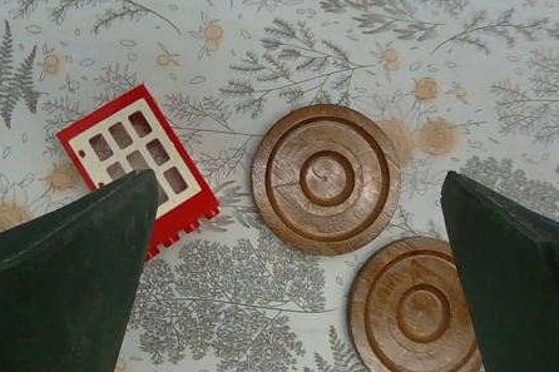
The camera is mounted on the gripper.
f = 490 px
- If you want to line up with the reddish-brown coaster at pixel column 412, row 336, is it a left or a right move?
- right
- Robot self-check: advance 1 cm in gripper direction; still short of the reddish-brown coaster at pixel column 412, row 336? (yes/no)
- yes
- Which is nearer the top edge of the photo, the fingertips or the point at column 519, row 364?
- the fingertips
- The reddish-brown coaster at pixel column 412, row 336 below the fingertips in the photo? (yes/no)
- yes
